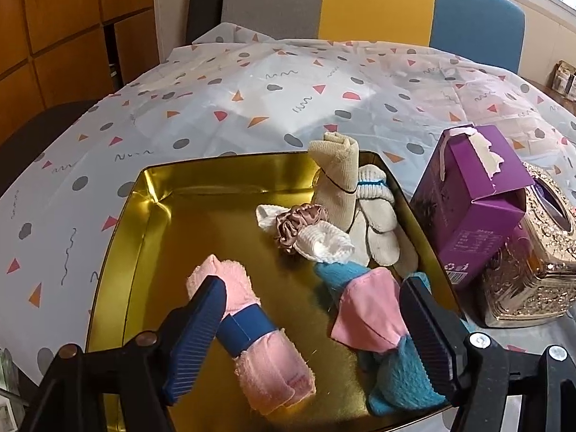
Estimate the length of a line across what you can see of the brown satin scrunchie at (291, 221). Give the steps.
True size ≈ 4.9 cm
Edge pixels: (276, 242), (316, 204)
Size in the image = √((316 - 276)² + (242 - 204)²) = 55 px
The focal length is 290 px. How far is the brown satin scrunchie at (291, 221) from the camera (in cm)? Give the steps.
Distance = focal length × true size / size in the image = 290 × 4.9 / 55 = 25.8 cm
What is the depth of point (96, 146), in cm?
41.0
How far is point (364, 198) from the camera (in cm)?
29.4
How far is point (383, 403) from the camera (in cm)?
16.7
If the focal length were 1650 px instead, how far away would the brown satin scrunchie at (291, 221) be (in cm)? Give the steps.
Distance = focal length × true size / size in the image = 1650 × 4.9 / 55 = 147.0 cm
